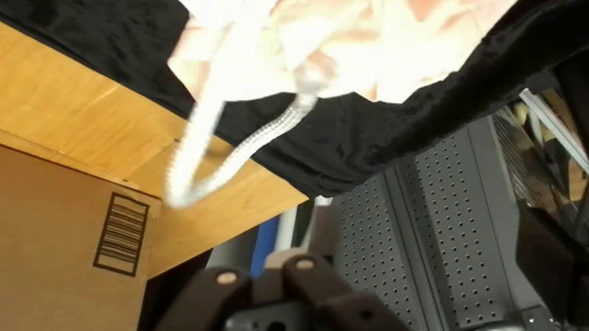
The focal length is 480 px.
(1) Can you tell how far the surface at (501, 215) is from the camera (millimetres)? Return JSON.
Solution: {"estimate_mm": 988}
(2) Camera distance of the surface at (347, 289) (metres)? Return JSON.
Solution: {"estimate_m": 0.109}
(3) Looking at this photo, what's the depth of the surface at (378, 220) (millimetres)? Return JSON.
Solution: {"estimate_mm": 1091}
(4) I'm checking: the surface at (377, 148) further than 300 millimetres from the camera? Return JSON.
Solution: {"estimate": true}
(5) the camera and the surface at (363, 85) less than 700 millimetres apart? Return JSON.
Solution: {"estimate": true}
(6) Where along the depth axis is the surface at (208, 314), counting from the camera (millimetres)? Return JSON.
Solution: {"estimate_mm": 102}
